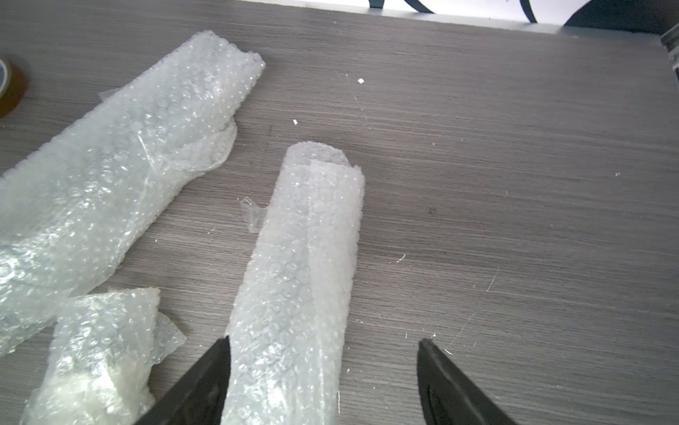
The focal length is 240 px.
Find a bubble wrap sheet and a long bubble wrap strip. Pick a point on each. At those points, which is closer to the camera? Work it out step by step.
Bubble wrap sheet: at (111, 335), depth ~ 17.8 cm
Long bubble wrap strip: at (286, 326), depth ~ 15.0 cm
Compare the depths: 15.0 < 17.8
Answer: long bubble wrap strip
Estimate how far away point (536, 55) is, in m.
0.316
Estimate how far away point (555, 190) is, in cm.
26.1
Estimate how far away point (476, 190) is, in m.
0.261
